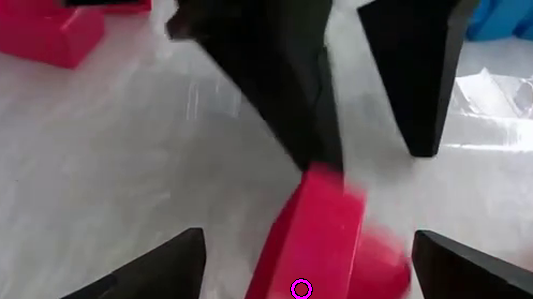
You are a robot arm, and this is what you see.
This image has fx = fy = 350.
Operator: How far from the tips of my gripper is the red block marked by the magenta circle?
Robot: 3.3 cm
